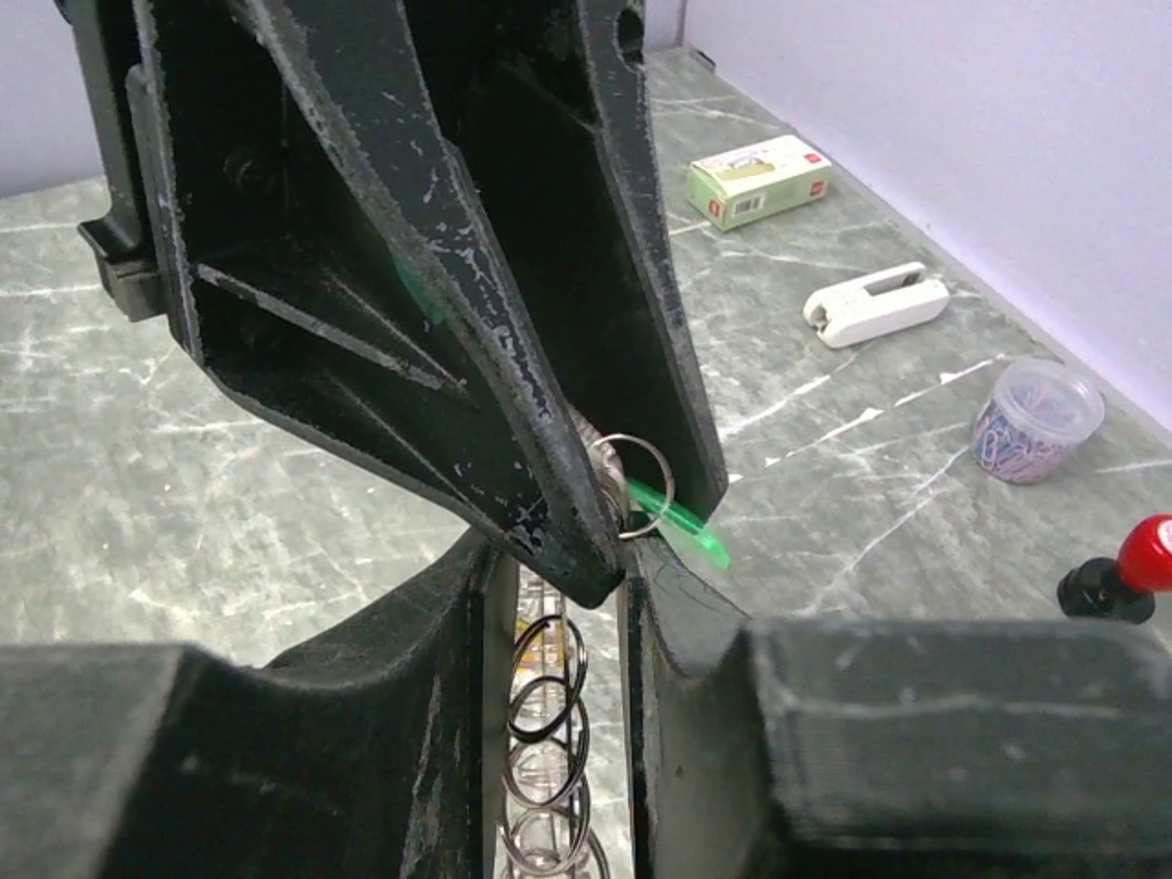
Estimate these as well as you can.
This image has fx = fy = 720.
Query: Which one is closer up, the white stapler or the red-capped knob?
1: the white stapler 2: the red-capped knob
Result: 2
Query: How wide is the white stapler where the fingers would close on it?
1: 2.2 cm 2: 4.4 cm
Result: 2
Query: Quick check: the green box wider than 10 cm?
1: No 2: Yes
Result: 1
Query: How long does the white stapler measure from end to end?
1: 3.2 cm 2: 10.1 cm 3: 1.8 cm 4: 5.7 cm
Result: 2
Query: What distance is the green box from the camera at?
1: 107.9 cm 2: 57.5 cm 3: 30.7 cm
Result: 2
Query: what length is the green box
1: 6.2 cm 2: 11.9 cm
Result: 2
